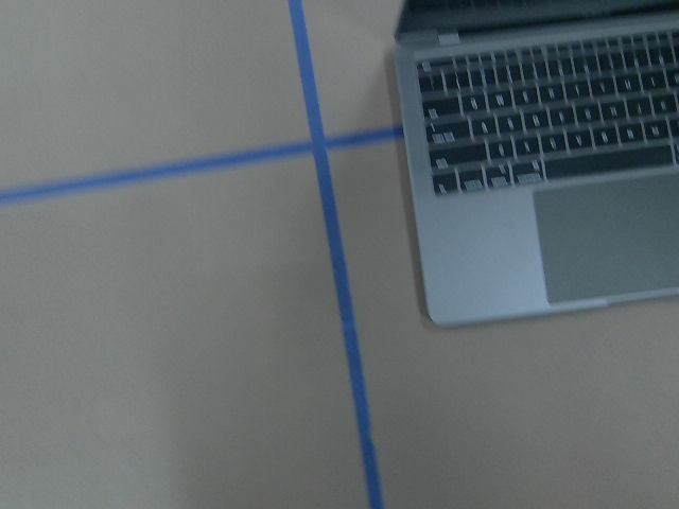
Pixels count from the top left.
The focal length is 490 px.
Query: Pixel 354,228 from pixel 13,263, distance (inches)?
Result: roughly 10 inches
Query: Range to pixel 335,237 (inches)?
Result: roughly 14 inches
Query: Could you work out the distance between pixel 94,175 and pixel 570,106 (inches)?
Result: roughly 14 inches
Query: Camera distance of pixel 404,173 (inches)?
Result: roughly 14 inches
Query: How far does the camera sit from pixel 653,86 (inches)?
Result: roughly 14 inches
